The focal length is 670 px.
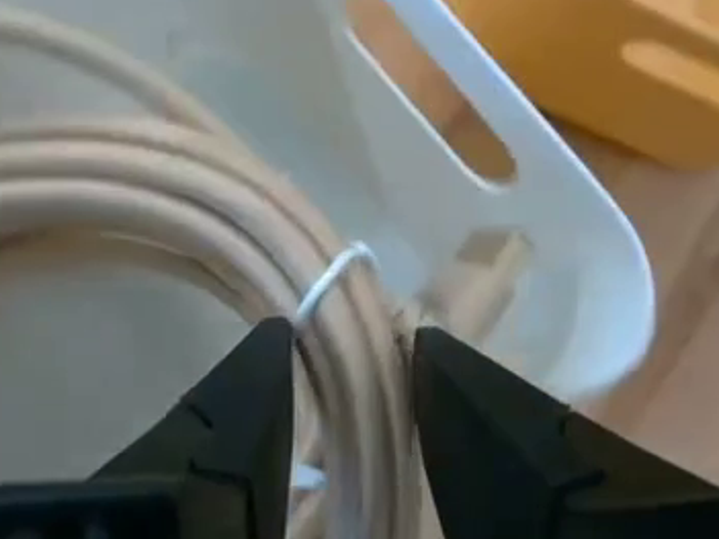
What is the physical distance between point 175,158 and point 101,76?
0.072 ft

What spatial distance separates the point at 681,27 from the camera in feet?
0.51

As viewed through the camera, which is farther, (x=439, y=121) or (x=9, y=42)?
(x=439, y=121)

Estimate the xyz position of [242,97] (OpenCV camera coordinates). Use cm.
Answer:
(-3.3, -4.8, 18.2)

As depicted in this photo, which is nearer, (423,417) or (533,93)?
(423,417)

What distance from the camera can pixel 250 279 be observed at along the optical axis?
108 mm

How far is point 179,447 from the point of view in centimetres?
6.6

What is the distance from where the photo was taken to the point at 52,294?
0.12m

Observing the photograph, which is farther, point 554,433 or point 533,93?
point 533,93

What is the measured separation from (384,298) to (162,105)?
5.2 centimetres

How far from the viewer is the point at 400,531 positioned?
10.9cm

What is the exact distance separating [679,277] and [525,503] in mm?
194

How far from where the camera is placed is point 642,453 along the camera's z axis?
0.07 meters

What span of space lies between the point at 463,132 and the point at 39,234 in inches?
5.72

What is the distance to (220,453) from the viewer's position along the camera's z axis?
0.07 meters

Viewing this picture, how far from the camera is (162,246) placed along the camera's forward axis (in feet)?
0.37

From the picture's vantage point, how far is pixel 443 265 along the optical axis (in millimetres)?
206

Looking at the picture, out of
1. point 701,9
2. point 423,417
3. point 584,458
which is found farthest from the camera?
point 701,9

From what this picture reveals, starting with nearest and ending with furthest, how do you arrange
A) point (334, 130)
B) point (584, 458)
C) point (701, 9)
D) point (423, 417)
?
point (584, 458) < point (423, 417) < point (334, 130) < point (701, 9)

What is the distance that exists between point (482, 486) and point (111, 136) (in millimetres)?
79

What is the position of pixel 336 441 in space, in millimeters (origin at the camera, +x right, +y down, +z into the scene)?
(-4, 27, 106)

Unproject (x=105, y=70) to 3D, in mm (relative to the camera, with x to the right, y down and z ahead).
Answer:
(-45, -35, 112)
